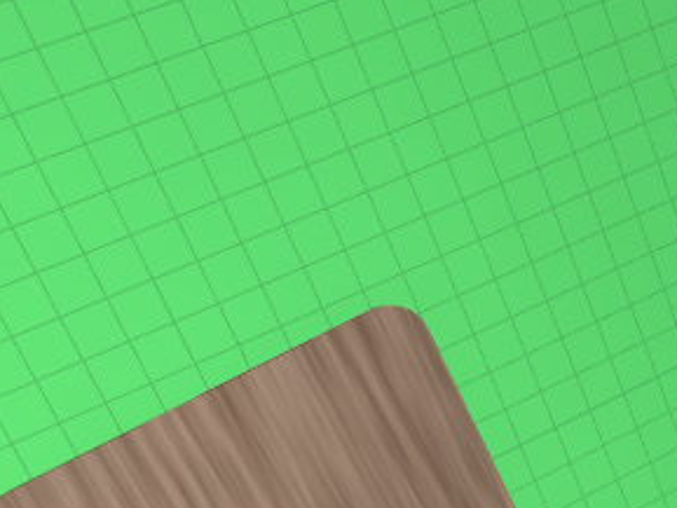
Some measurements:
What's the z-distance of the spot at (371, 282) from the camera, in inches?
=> ~9 in
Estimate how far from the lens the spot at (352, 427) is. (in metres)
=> ~0.23 m
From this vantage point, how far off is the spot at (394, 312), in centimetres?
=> ~23 cm
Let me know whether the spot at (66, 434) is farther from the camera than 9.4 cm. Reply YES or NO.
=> YES
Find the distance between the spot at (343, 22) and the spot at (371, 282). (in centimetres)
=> ~7 cm
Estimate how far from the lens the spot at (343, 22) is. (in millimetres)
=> ~232 mm
